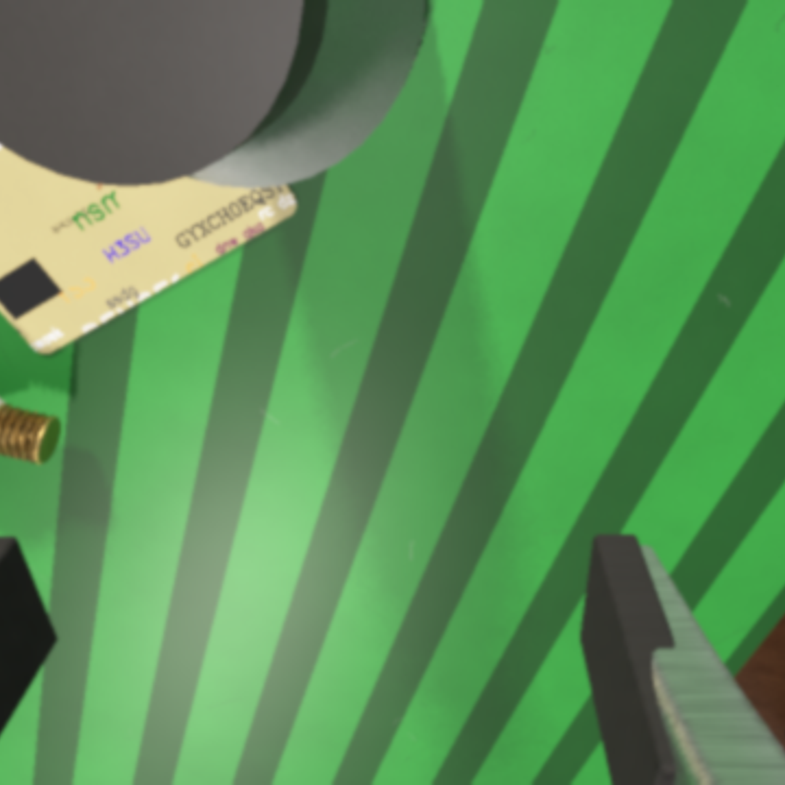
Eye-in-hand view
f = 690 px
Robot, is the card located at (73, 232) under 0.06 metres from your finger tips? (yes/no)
No.

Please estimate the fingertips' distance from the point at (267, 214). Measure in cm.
The point at (267, 214) is 11.0 centimetres away.

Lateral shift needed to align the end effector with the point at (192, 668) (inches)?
2.9 inches left to line up with the point at (192, 668).

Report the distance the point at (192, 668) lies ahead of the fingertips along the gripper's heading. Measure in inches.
Estimated 4.0 inches.

